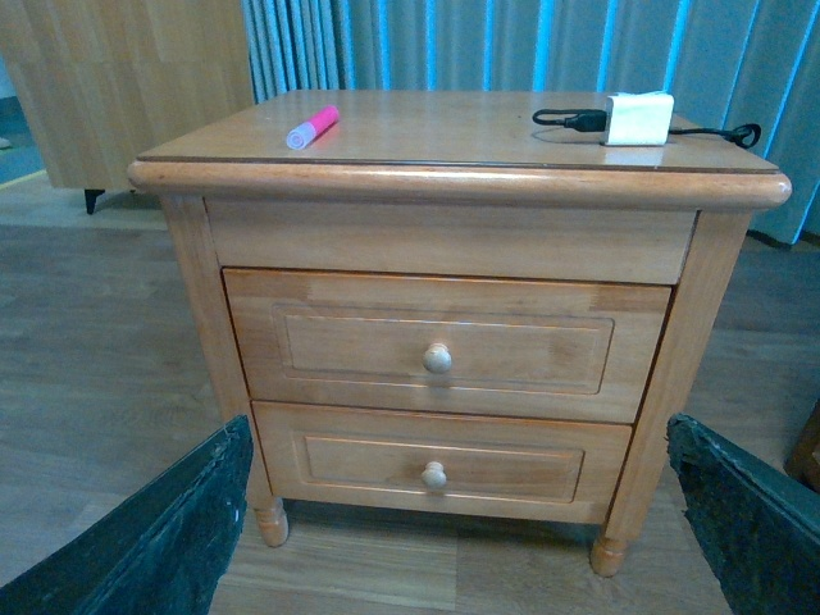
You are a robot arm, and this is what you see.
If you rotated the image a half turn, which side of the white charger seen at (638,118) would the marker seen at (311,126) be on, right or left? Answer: Right.
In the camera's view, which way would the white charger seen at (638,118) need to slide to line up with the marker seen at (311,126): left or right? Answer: Left.
